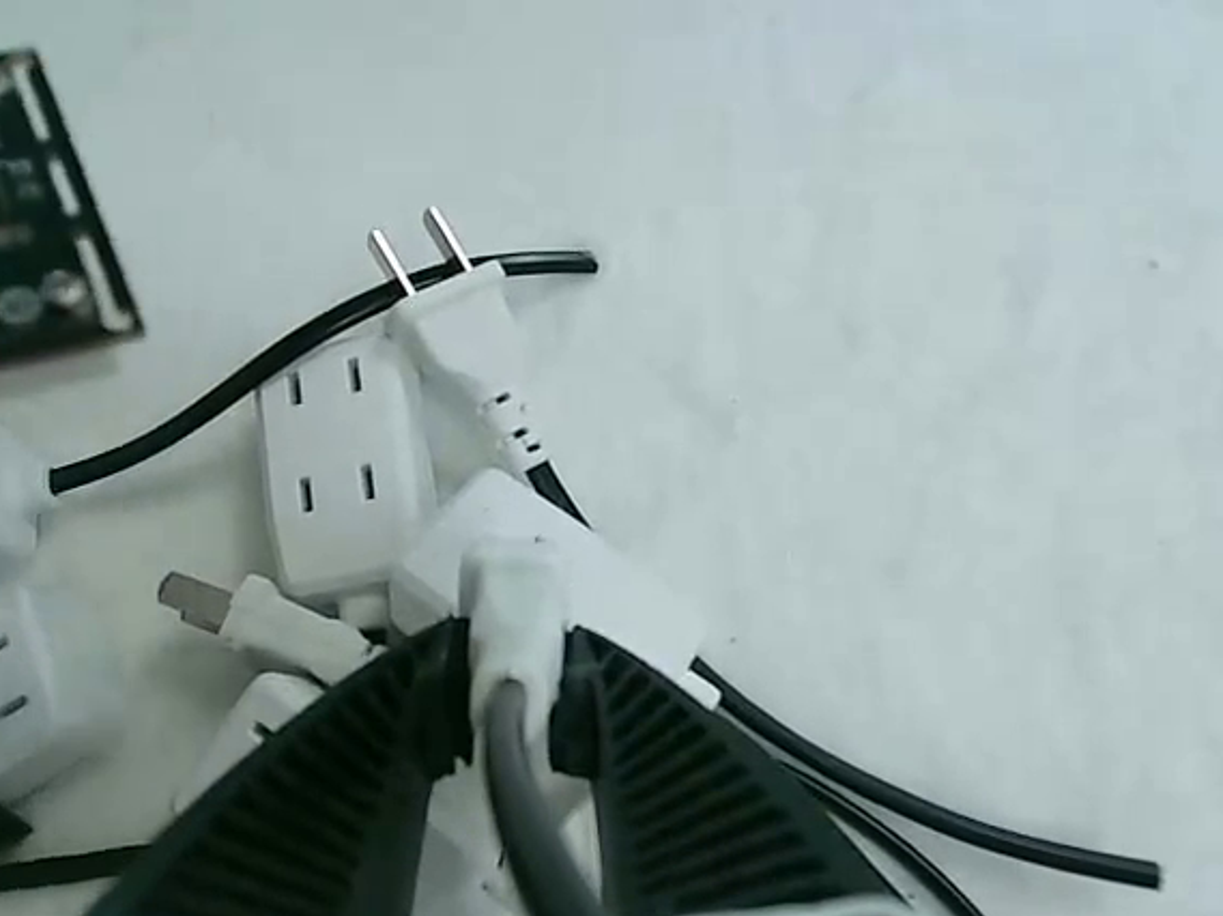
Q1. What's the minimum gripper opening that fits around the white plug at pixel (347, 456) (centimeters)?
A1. 3.1 cm

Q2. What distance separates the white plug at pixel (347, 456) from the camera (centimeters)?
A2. 18.2 cm

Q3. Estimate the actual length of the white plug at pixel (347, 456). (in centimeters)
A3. 5.5 cm

